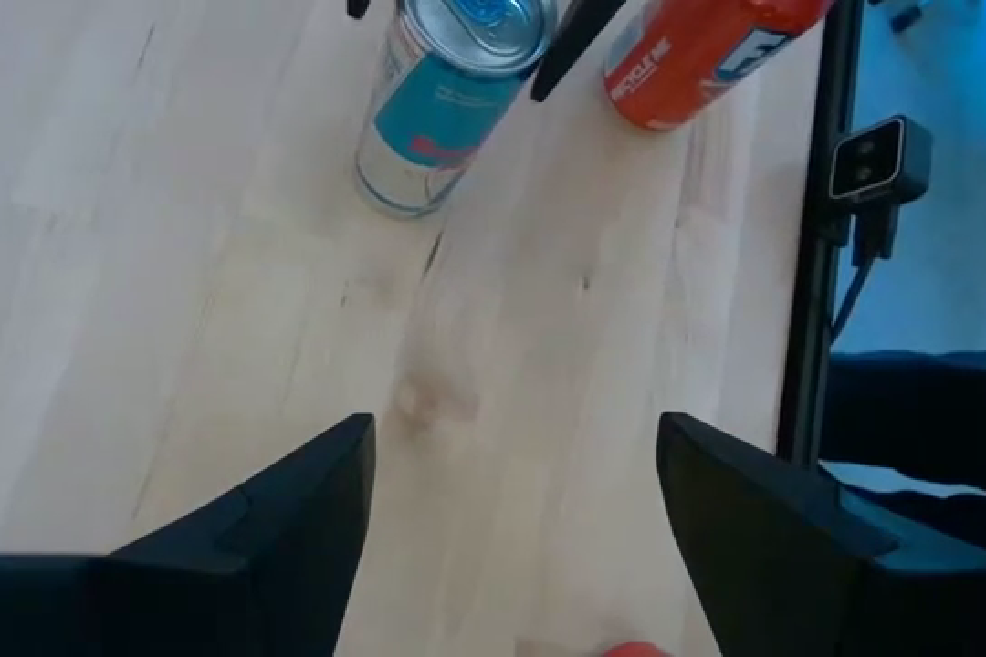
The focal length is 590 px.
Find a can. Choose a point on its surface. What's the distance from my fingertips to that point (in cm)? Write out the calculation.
Where the fingertips would meet: pixel (511, 438), depth ≈ 11.0 cm
Can: pixel (464, 46), depth ≈ 18.5 cm
Forward = object depth - fingertip depth = 18.5 - 11.0 = 7.5 cm
Right of the fingertips ≈ -0.7 cm
Down from the fingertips ≈ -11.0 cm
Straight-line distance = √(forward² + right² + down²) = √(7.5² + (-0.7)² + (-11.0)²) = 13.3 cm
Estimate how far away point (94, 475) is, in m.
0.253
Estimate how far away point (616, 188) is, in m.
0.351
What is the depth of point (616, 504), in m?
0.322
